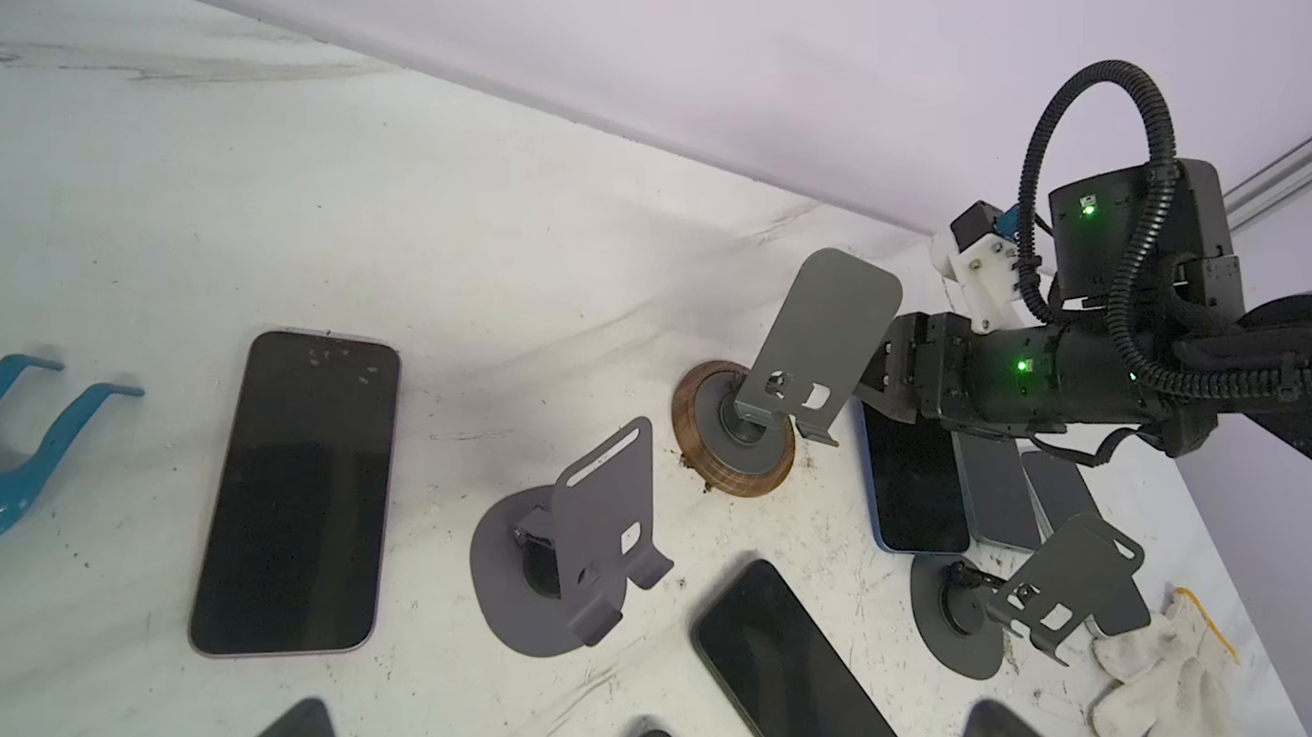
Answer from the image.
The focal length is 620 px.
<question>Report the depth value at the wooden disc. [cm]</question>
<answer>39.9</answer>
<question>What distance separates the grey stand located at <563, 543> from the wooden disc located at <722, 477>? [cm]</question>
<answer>16.9</answer>
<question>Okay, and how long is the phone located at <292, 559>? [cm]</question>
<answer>14.4</answer>
